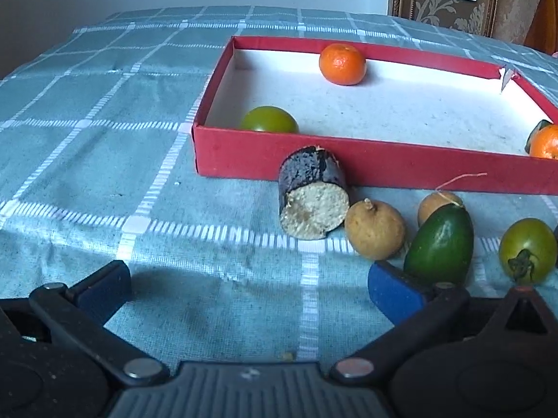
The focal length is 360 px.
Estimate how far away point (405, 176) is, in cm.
19.7
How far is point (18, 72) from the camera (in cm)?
38.9
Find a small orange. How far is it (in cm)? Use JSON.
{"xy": [342, 63], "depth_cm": 30.4}
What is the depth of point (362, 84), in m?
0.323
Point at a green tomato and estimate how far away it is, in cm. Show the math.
Position in the image: (264, 118)
Opposite edges: (243, 117), (294, 120)
Size in pixels = √((294 - 243)² + (120 - 117)²) = 51 px
Physical size ≈ 3.0 cm
Depth = focal length · physical size / size in pixels = 360 · 3.0 / 51 = 21.2 cm
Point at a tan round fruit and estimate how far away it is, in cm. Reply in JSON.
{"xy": [374, 225], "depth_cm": 15.3}
